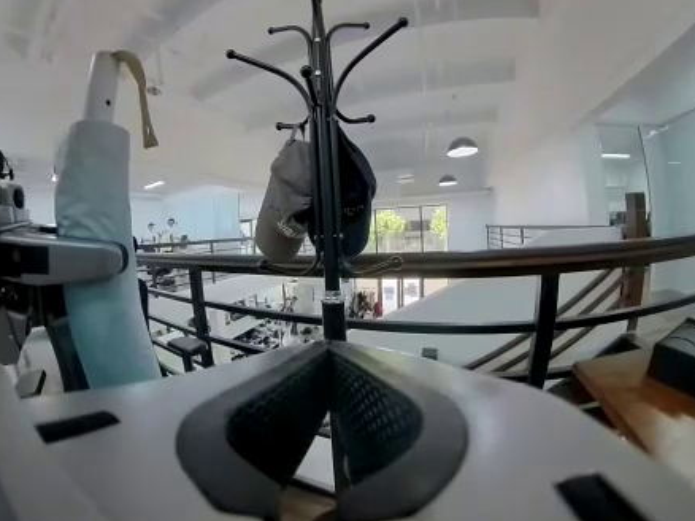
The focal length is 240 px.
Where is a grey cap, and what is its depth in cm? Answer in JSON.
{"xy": [284, 212], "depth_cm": 45.9}
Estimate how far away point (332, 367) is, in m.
0.10
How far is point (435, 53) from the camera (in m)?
2.94
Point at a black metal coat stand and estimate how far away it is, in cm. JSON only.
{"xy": [319, 97], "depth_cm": 45.8}
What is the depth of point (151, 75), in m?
2.82
